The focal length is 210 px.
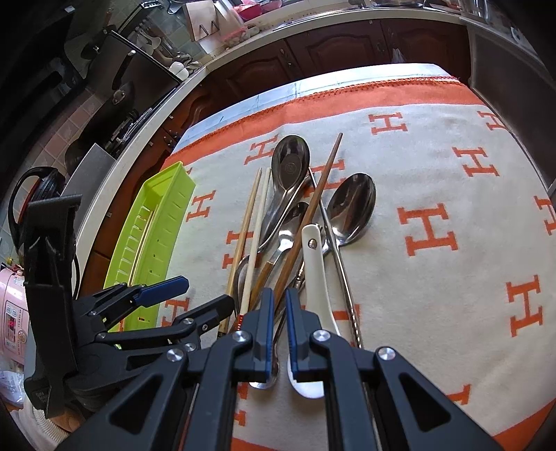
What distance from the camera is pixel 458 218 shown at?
0.131 m

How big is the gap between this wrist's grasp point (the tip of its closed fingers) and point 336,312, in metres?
0.050

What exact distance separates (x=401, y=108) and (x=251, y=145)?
227mm

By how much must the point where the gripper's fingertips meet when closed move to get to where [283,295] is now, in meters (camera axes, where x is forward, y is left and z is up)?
(0.039, -0.002, -0.009)

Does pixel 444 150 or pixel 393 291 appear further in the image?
pixel 444 150

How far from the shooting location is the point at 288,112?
0.297 meters

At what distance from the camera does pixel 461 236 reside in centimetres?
12.5

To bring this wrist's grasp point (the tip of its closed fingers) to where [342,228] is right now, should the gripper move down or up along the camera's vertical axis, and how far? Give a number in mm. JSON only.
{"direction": "up", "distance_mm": 45}

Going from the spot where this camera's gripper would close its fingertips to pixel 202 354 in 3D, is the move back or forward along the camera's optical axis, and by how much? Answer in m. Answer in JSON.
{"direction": "back", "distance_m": 0.057}

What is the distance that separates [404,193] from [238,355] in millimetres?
181

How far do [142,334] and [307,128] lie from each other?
29.0 centimetres

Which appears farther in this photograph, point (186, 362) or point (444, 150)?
point (444, 150)

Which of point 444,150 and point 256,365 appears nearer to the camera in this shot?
point 256,365

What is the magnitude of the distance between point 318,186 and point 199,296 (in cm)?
16.5

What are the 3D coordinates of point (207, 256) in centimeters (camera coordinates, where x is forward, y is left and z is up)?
(23.3, 8.2, -1.9)

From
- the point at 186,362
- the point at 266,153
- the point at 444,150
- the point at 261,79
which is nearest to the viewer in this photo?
the point at 186,362

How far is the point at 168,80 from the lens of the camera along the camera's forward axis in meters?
0.617

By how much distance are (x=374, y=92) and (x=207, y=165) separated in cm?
30.0

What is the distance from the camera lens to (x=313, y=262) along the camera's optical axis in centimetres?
14.8

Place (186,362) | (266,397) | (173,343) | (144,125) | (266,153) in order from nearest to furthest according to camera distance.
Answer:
(186,362), (173,343), (266,397), (266,153), (144,125)

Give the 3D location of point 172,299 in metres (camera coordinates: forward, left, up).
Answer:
(0.227, 0.128, -0.074)

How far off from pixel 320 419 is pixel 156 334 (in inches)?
5.01

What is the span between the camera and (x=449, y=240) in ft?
0.423

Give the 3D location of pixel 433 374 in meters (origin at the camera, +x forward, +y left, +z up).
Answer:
(0.094, -0.106, -0.093)

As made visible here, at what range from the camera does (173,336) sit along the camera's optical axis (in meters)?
0.105

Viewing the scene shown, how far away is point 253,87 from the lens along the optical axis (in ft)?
2.415

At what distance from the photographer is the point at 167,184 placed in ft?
1.086
